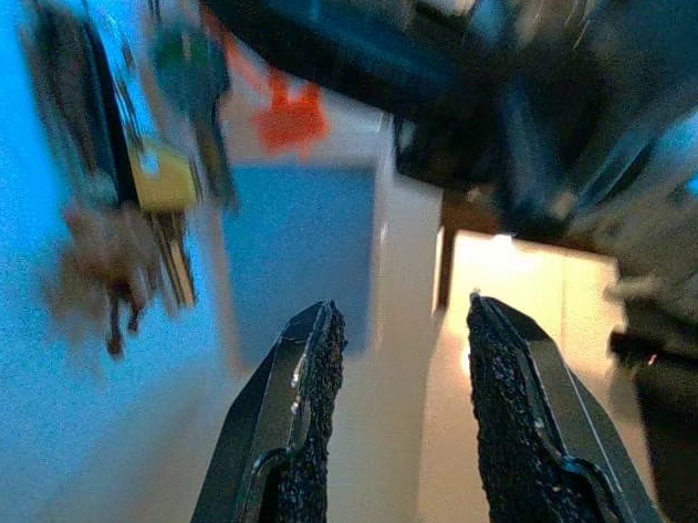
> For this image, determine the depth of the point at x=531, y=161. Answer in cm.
10.0
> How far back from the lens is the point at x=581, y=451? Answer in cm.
6.4
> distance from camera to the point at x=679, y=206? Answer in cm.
13.7
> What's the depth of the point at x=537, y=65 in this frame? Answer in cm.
9.4
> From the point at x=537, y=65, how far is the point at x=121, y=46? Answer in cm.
9.6
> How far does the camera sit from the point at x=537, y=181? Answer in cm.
10.2
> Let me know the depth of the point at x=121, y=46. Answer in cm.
10.8
